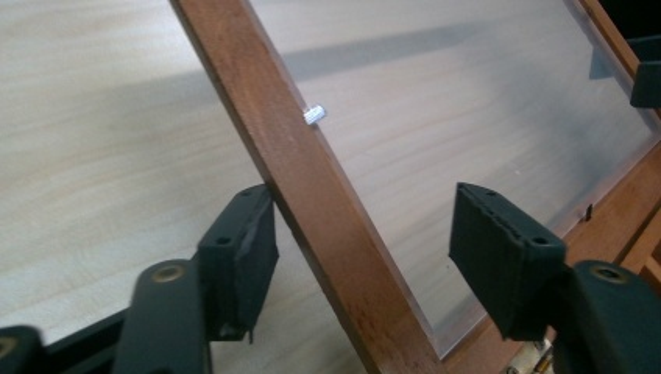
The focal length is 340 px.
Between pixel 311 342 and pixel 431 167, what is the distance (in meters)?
0.120

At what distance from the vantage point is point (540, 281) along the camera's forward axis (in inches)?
2.68

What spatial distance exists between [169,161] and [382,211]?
104 mm

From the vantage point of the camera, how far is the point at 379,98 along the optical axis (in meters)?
0.215

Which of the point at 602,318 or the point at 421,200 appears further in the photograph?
the point at 421,200

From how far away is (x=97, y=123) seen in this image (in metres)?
0.147

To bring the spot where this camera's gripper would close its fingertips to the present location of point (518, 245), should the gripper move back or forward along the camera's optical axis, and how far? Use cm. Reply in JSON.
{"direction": "back", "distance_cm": 4.4}

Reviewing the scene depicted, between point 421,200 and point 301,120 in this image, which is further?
point 421,200

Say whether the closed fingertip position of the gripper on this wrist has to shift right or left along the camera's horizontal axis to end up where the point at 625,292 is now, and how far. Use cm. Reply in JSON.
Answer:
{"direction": "right", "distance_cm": 4.2}

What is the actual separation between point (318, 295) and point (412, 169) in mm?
93

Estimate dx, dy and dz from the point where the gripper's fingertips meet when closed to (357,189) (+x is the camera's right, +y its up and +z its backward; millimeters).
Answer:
(4, 6, -62)

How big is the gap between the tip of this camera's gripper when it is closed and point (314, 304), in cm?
5.1

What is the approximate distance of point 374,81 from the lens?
222 millimetres

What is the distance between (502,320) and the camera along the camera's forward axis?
0.243 feet

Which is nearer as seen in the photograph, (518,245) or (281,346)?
(518,245)

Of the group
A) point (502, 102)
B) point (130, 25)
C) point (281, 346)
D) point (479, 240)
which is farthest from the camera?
point (502, 102)

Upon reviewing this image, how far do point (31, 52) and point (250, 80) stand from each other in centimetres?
12.8

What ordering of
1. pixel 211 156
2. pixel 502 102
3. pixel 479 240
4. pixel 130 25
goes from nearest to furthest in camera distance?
1. pixel 479 240
2. pixel 211 156
3. pixel 130 25
4. pixel 502 102

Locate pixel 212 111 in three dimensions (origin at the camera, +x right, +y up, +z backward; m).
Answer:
(-0.059, 0.038, -0.169)

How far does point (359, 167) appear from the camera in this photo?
0.182 meters

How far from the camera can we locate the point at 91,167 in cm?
13.7

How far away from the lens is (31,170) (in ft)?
0.424

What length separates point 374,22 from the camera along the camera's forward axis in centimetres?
25.5

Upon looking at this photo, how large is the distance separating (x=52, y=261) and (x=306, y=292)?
92 millimetres

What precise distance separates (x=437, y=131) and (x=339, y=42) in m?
0.089

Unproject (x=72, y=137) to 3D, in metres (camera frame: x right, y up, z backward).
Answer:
(-0.108, 0.021, -0.140)

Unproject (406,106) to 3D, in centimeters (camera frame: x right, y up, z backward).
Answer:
(4.9, 5.2, -22.0)
